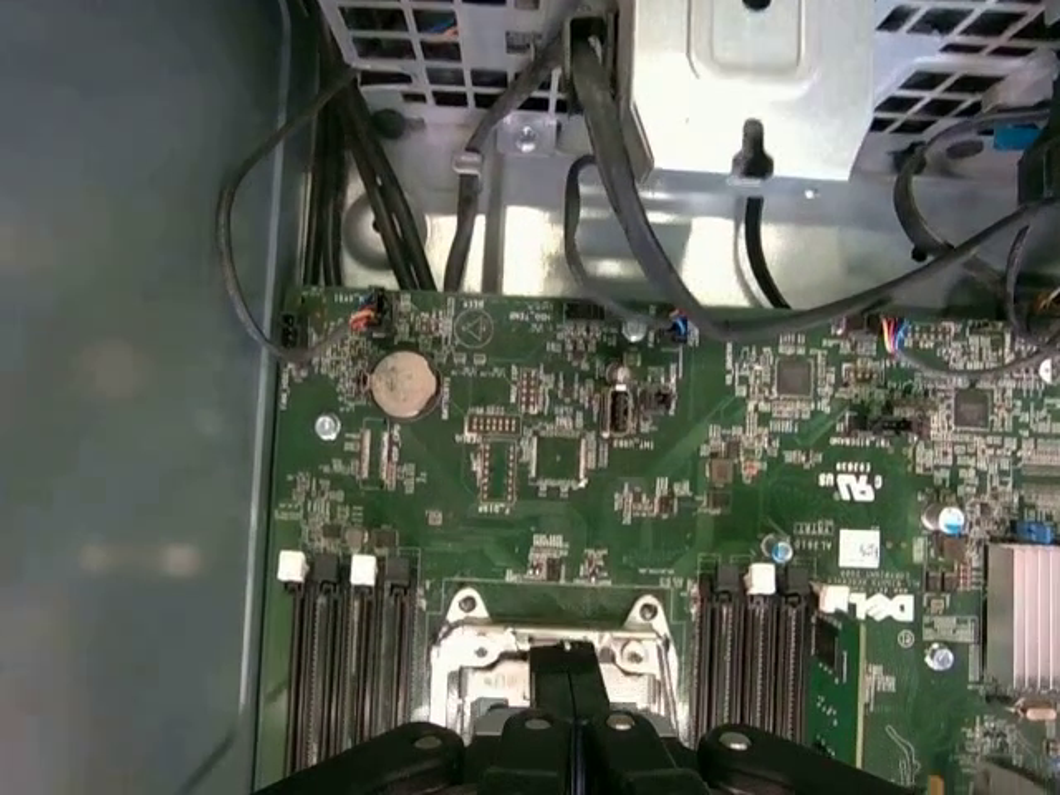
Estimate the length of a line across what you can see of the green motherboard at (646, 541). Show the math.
Actual size: about 22.7 cm
Endpoints: (269, 536), (989, 547)
Size in pixels = sqrt((989 - 269)^2 + (547 - 536)^2) = 720 px
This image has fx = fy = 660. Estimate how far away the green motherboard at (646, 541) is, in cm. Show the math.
Distance from the camera = focal length * actual size / size in pixels = 660 * 22.7 / 720 = 20.8 cm
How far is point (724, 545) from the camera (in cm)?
20.5
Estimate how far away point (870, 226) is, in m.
0.23
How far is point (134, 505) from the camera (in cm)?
13.5
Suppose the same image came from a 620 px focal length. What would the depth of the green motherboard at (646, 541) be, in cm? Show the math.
Distance from the camera = focal length * actual size / size in pixels = 620 * 22.7 / 720 = 19.5 cm
